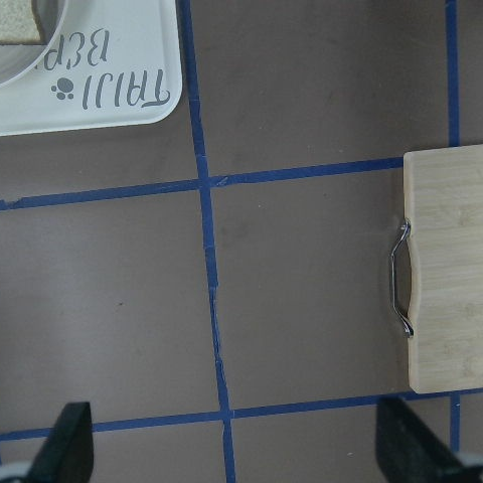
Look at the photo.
1. Left or right: where is the bread at (5, 22) relative to the jaws?
left
2. Tell me how far into the scene the bread at (5, 22) sits, measured from the camera. Report lengths in centimetres. Leave out the unit.
38
